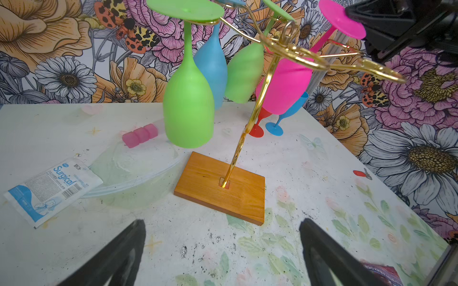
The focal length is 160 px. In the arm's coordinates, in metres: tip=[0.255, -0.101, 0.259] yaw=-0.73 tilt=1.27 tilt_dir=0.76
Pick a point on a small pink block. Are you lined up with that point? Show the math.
Small pink block: at (150, 127)
Spot straight below the gripper: (184, 284)
Gap right in the picture ≈ -0.153 m
Gap up in the picture ≈ 0.322 m
Picture right, in the arm's axes = (cos(yaw), sin(yaw)) = (cos(-0.73), sin(-0.73)) = (0.745, -0.667)
Picture up, in the arm's axes = (-sin(yaw), cos(yaw)) = (0.667, 0.745)
Move = gap right × picture right + gap up × picture up = -0.153 × (0.745, -0.667) + 0.322 × (0.667, 0.745) = (0.101, 0.342) m
Goal = tip + move = (0.255, -0.101) + (0.101, 0.342) = (0.356, 0.241) m
Length of the move = √(0.101² + 0.342²) = 0.357 m
Lined up (within 0.02 m)? 0.357 ≥ 0.02, so no
